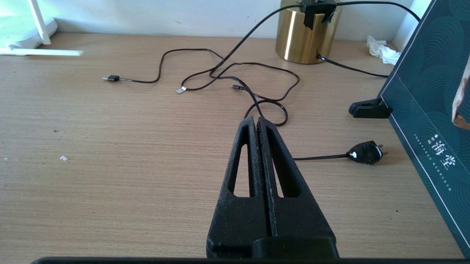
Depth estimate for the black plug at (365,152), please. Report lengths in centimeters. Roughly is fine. 34cm
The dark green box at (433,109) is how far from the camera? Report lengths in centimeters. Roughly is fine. 32cm
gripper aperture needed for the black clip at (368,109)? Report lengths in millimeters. 32mm
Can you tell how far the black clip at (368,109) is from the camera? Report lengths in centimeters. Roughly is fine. 41cm
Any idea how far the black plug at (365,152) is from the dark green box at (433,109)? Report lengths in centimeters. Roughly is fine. 10cm
